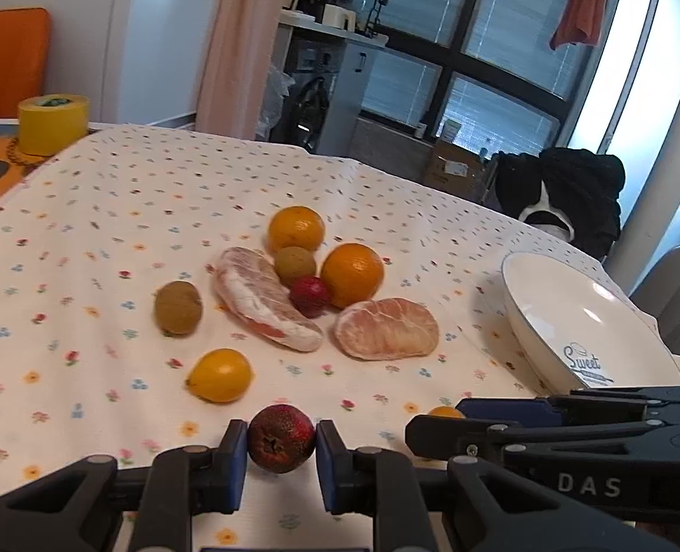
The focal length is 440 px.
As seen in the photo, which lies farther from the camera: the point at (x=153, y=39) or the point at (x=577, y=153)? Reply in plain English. The point at (x=577, y=153) is farther.
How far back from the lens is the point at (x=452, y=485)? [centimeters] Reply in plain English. The point at (x=452, y=485) sits about 8.9 cm away.
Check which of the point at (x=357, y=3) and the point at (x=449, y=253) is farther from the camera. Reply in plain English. The point at (x=357, y=3) is the more distant one.
